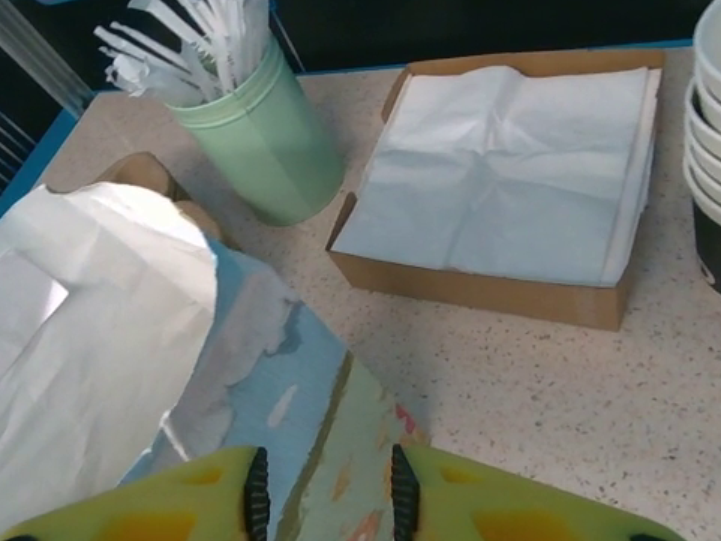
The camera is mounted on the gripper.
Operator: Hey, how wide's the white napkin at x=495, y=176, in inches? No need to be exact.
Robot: about 8 in
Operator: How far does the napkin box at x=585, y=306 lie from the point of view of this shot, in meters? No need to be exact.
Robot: about 0.37 m
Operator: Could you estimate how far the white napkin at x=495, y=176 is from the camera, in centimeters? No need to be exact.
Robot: about 44 cm
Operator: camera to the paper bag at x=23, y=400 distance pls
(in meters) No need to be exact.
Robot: about 0.29 m
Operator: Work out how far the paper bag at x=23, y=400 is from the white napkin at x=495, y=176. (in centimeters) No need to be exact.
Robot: about 34 cm
